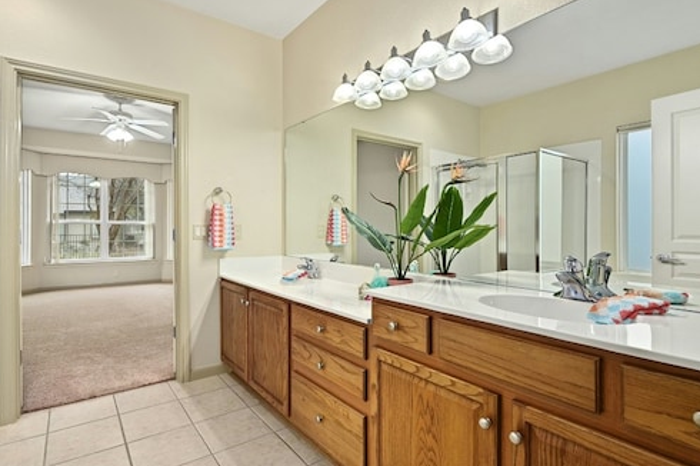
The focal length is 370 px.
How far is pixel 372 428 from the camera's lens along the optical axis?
1.47 meters

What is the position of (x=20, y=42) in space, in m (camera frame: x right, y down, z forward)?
(-1.98, -1.14, 2.04)

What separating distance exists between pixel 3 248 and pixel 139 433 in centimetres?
134

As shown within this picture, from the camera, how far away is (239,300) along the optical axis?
2.50 metres

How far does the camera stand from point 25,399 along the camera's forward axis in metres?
2.25

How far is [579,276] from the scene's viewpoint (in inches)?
55.5

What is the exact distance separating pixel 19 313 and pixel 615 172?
3.10m

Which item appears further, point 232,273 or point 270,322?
point 232,273

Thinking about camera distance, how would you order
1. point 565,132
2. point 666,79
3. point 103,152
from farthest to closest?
point 103,152
point 565,132
point 666,79

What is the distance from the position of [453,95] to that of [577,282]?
1.04 m

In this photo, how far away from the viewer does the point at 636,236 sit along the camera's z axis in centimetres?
137

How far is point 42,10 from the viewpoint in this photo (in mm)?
2111

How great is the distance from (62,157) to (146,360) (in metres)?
4.86

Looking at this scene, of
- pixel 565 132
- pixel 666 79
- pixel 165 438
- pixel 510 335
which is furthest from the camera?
pixel 165 438

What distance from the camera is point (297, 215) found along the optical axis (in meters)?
2.97

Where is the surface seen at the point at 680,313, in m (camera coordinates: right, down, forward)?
(0.98, 0.24, 1.20)

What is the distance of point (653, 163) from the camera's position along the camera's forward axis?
1319 millimetres

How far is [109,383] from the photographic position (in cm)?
255

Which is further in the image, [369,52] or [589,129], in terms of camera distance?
[369,52]

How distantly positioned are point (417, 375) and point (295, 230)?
6.27 ft

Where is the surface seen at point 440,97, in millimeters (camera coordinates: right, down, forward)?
(452, -693, 1945)

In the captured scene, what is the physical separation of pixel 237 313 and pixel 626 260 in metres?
2.14
